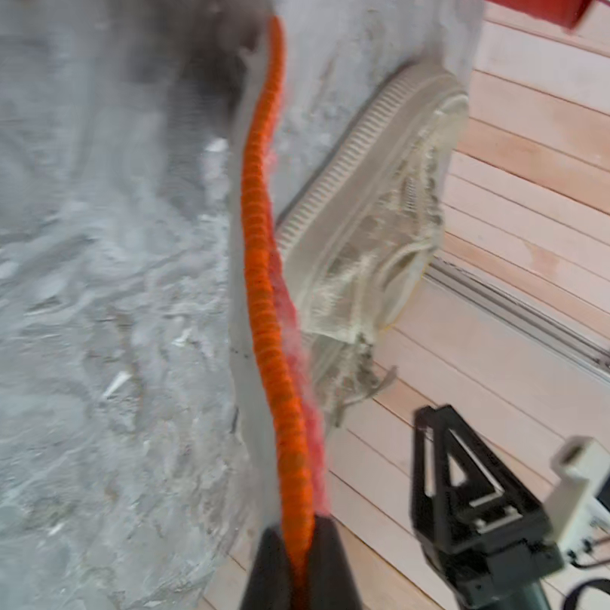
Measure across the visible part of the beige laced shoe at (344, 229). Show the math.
Actual size ~ 11.2 cm
Edges: (288, 209), (429, 261)
Size in pixels = sqrt((429 - 288)**2 + (261 - 209)**2) = 150 px
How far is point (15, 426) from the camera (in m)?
0.223
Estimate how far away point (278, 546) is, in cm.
8.4
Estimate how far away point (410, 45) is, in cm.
39.4
